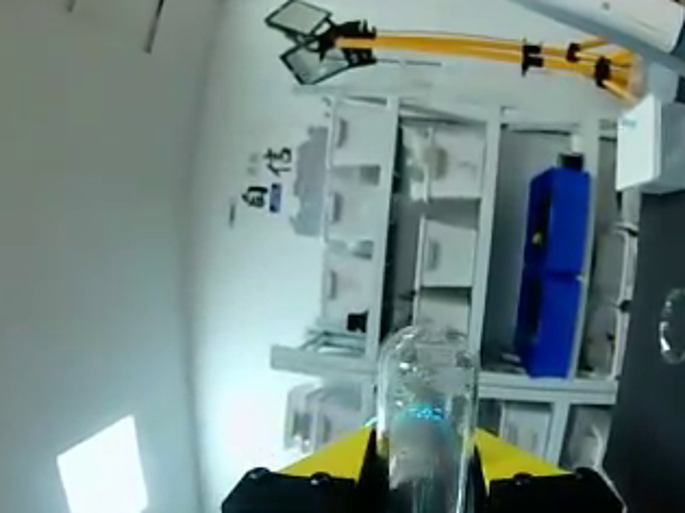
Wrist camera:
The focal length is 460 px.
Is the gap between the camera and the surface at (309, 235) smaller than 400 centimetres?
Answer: yes
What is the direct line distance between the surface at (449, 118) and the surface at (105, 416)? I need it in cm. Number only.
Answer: 226.8
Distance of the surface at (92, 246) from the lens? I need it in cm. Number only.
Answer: 190.7
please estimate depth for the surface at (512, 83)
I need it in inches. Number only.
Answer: 84.5
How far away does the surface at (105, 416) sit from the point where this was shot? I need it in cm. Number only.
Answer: 200.9
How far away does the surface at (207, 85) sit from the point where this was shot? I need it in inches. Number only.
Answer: 102.1
